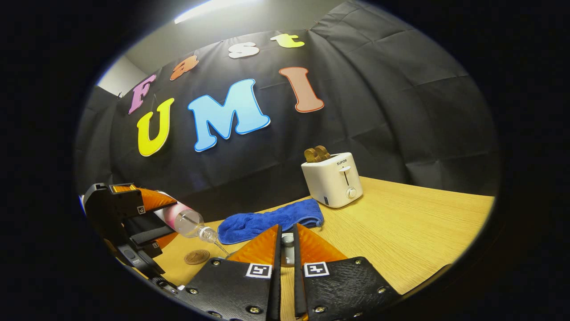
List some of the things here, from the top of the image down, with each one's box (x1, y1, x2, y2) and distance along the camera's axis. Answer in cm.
- brown letter I: [279, 67, 324, 113]; 64.8 cm
- blue letter M: [187, 79, 270, 152]; 59.6 cm
- white toaster: [301, 152, 363, 208]; 36.5 cm
- blue towel: [218, 198, 324, 244]; 37.4 cm
- brown round coaster: [184, 250, 210, 265]; 23.7 cm

